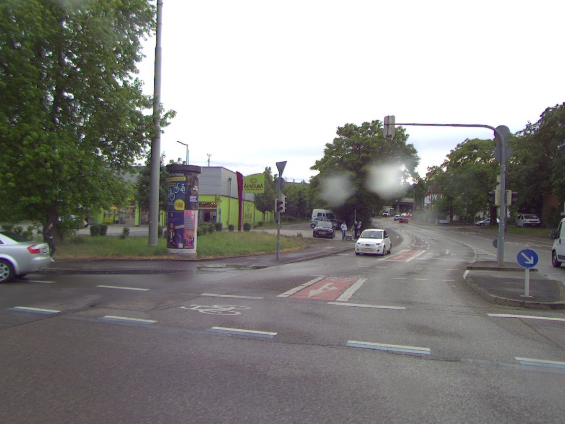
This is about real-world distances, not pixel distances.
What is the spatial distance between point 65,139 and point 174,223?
18.1ft

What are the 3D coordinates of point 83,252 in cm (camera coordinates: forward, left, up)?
(1640, 814, -157)

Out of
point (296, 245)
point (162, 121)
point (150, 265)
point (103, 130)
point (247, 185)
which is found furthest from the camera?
point (247, 185)

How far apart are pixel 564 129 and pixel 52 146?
42747mm

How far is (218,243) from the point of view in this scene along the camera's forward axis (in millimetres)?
20824

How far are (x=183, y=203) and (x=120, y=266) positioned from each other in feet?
15.6

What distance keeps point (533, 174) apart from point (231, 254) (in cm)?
4185

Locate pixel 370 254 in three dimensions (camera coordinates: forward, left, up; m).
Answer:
(24.79, -5.16, -2.42)

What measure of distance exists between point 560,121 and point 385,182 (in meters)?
18.9

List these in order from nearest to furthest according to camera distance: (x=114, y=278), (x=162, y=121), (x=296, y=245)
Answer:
(x=114, y=278)
(x=162, y=121)
(x=296, y=245)

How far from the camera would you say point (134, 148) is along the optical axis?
66.4 feet

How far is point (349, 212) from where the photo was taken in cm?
5308

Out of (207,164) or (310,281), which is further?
(207,164)

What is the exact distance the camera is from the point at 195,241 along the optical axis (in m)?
20.6

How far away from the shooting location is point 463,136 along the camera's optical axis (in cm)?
6691

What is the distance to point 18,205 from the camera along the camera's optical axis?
52.0ft

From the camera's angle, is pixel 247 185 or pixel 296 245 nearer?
pixel 296 245

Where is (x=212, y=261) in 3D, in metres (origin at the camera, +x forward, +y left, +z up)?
(17.58, 3.00, -2.03)

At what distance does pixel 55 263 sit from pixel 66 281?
2.18 meters

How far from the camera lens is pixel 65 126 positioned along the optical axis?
16.2m

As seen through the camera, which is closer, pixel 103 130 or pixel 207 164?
pixel 103 130

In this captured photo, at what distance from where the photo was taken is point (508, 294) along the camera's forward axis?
9.09m

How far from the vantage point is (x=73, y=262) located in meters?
14.1
